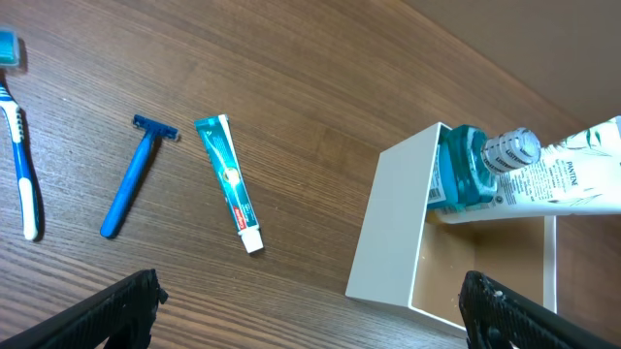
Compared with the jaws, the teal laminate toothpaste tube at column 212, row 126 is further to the left in the image.
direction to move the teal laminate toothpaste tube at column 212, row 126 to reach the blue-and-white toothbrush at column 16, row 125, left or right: left
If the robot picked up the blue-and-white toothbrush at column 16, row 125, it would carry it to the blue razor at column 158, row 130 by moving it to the right in the frame.
